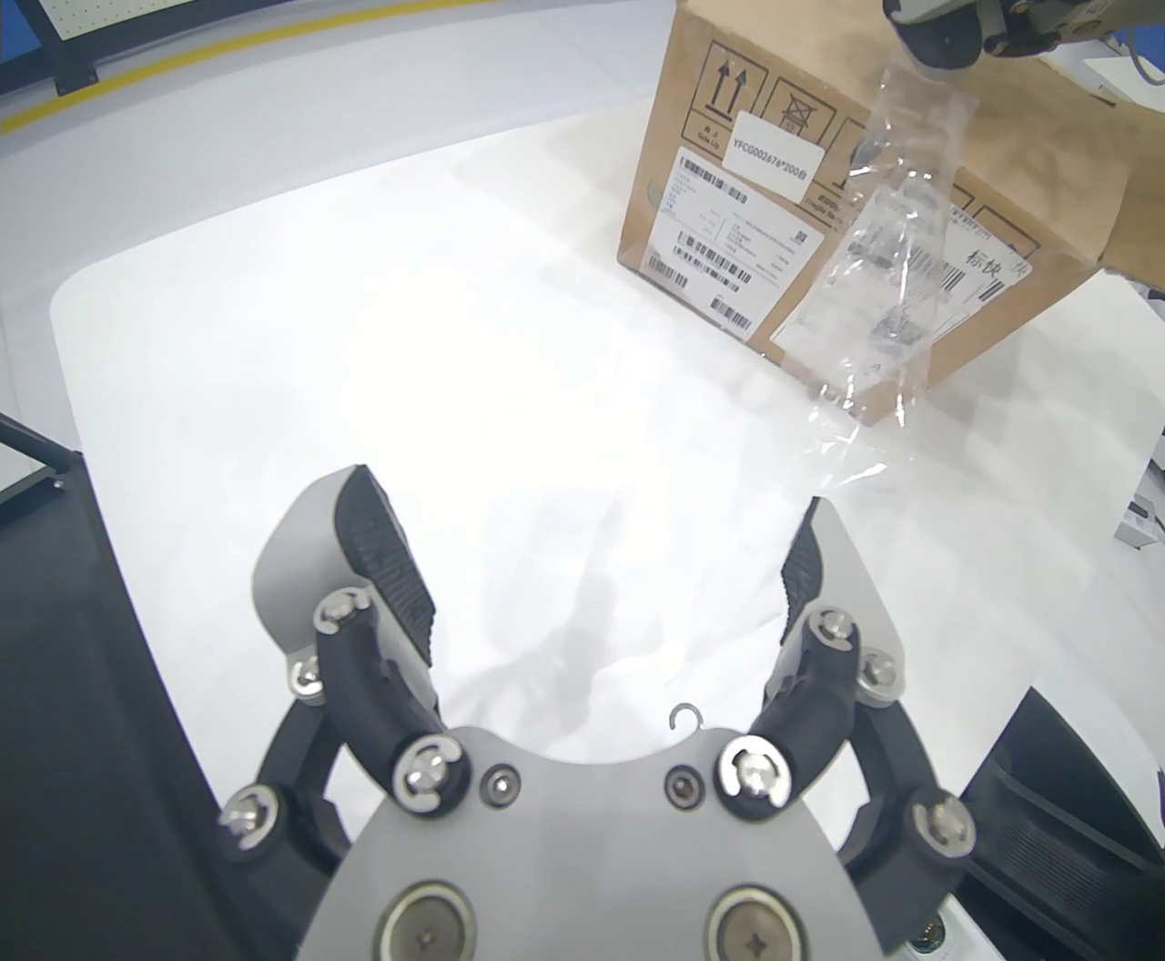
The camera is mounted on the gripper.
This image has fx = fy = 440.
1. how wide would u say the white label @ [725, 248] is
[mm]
Approximately 100 millimeters.
